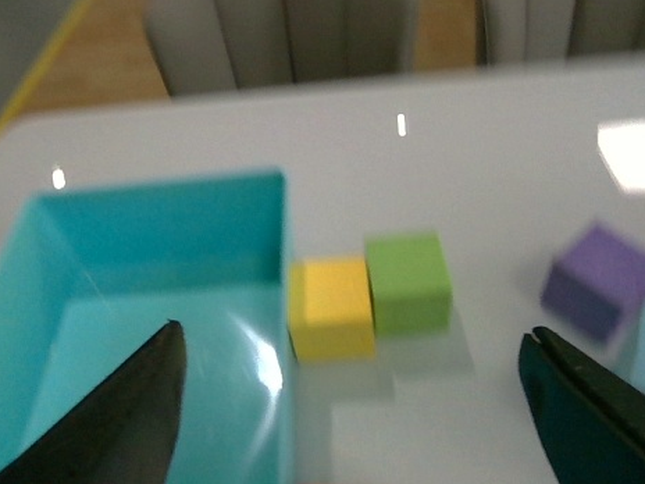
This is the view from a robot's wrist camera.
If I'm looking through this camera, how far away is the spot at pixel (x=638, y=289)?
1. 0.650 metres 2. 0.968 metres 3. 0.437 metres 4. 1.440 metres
3

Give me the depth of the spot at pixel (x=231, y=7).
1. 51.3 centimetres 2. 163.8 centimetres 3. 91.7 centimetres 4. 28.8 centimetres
3

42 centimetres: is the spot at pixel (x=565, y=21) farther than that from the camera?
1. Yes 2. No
1

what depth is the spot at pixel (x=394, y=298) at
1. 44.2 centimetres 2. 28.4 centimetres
1

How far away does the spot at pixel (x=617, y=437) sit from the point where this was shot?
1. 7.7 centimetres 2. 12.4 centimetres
1

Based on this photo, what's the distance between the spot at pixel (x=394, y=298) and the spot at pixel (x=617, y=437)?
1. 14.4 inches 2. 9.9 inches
1

